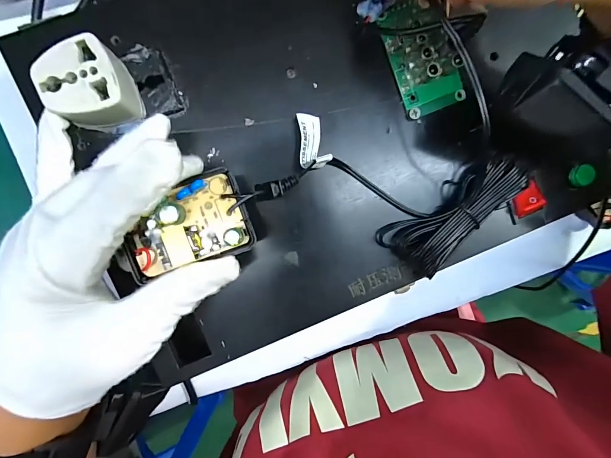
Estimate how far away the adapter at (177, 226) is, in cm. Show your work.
Opposite edges: (115, 258), (245, 207)
Real span ≈ 6.3 cm
Span in the image = sqrt((245 - 115)^2 + (258 - 207)^2) = 140 px
Focal length ≈ 340 px
Depth = focal length * real span / span in the image = 340 * 6.3 / 140 = 15.3 cm
